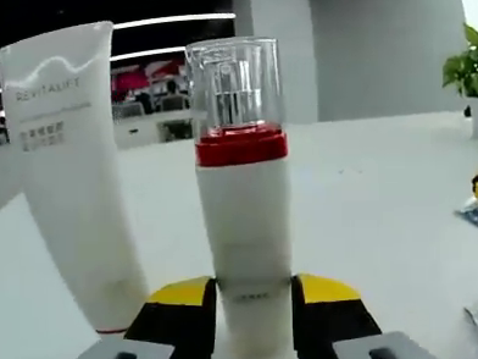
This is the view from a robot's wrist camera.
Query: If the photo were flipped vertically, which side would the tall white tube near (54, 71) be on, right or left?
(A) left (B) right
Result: A
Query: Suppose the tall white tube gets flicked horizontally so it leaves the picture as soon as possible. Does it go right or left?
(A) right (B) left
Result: B
